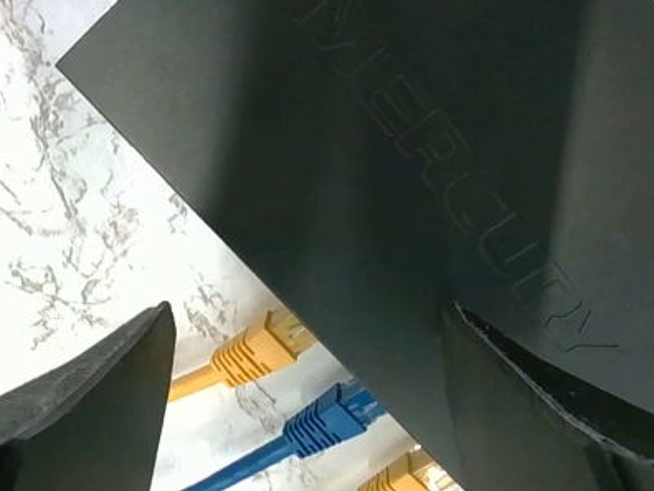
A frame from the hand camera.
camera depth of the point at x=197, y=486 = 20 centimetres
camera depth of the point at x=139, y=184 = 17 centimetres
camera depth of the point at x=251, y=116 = 13 centimetres
